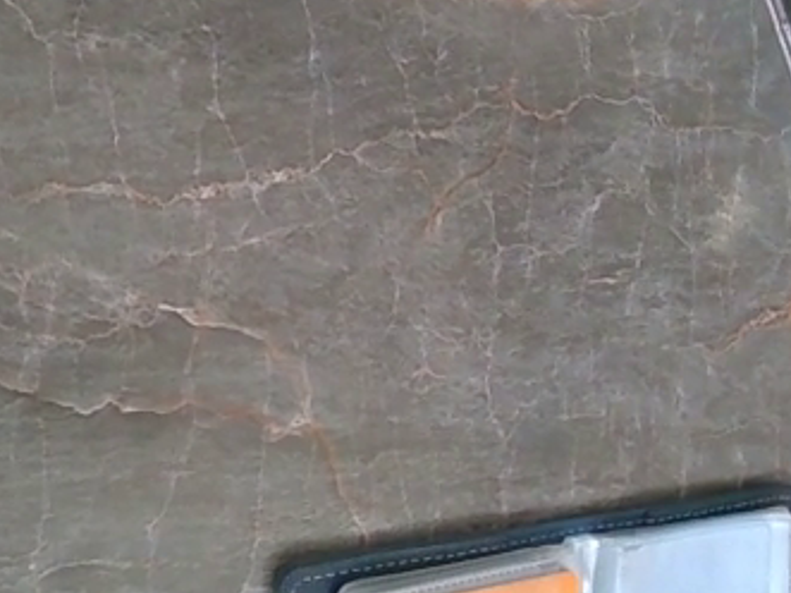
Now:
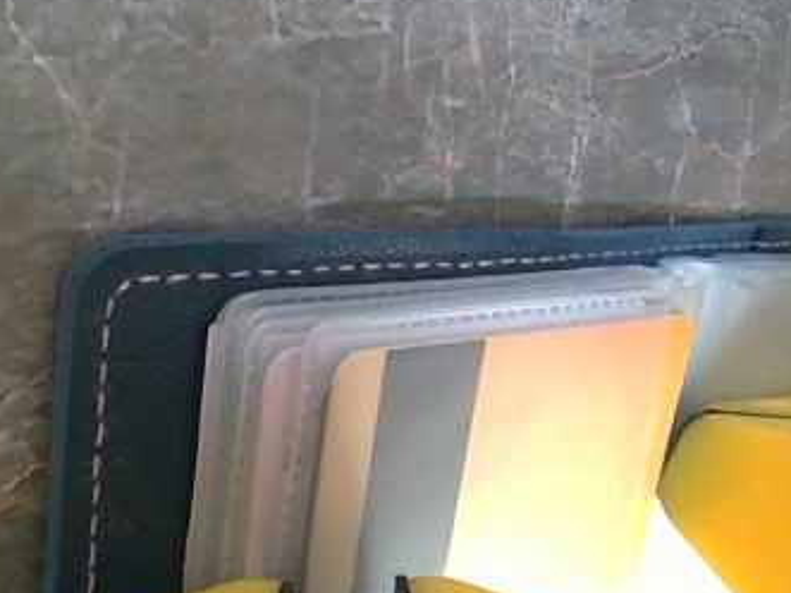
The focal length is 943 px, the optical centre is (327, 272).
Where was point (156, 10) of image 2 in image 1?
[531, 405]
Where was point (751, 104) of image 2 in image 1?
[777, 454]
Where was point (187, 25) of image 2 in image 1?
[539, 410]
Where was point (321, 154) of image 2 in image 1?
[580, 458]
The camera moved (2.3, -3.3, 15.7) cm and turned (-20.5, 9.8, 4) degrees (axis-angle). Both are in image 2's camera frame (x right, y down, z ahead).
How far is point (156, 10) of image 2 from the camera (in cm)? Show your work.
Same point in image 1: (531, 405)
Lens distortion: small
Corrected for the turn = (531, 405) rotated by (20.5, -9.8, -4) degrees = (364, 55)
Parallax in x = 364 - 156 = 208 px
Pixels from centre = 364 - 327 = 37 px
Depth = (focal length × move right - pixels from centre × move ahead) / parallax = (943 × 2.3 - 37 × 15.7) / 208 = (2168.9 - 580.9) / 208 = 1588 / 208 = 7.6 cm
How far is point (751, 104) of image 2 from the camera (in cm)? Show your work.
Same point in image 1: (777, 454)
Lens distortion: small
Corrected for the turn = (777, 454) rotated by (20.5, -9.8, -4) degrees = (591, 87)
Parallax in x = 591 - 751 = -160 px
Pixels from centre = 591 - 327 = 264 px
Depth = (focal length × move right - pixels from centre × move ahead) / parallax = (943 × 2.3 - 264 × 15.7) / (-160) = (2168.9 - 4144.8) / (-160) = -1975.9 / (-160) = 12.3 cm
